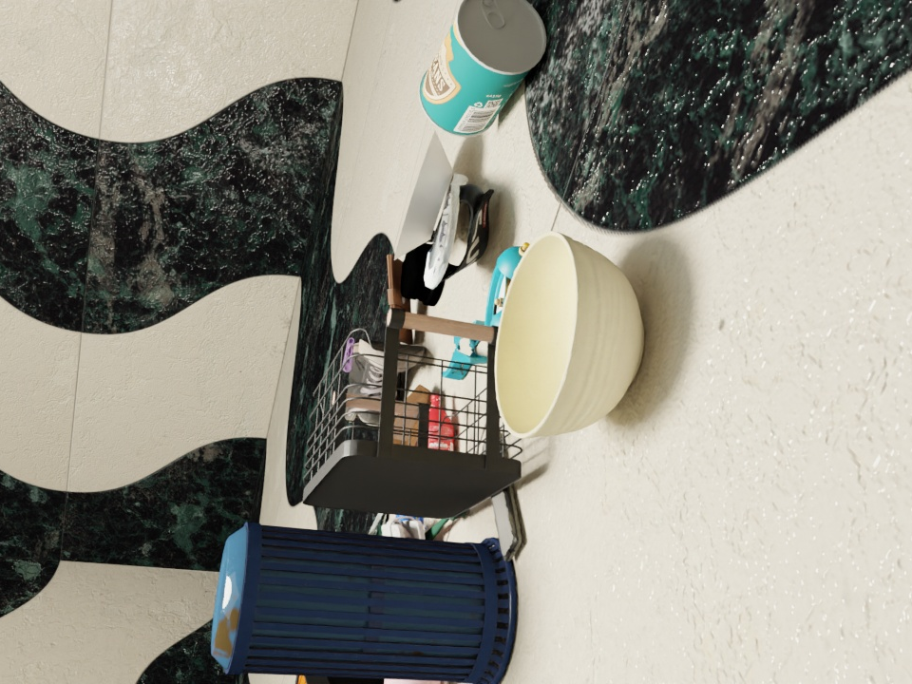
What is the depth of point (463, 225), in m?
0.987
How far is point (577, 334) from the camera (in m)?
0.603
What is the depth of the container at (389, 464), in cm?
83.9
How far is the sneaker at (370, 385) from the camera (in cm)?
123.8
